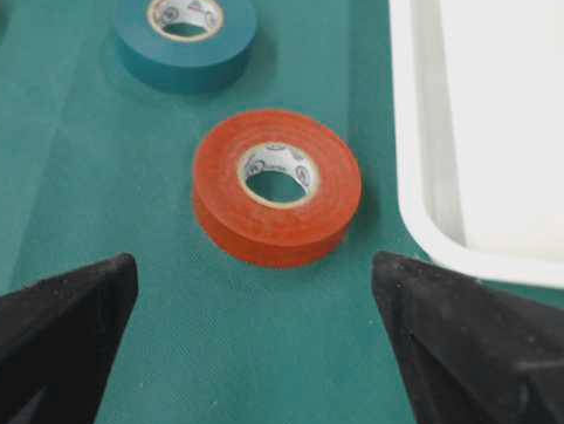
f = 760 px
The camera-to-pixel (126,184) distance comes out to 34.0 cm.
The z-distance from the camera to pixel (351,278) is 32.9 cm.
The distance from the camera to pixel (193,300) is 31.2 cm.
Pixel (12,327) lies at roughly 9.8 cm from the camera.
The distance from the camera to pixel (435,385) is 13.1 cm.
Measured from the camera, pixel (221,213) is 31.6 cm away.
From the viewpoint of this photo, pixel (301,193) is 35.0 cm away.
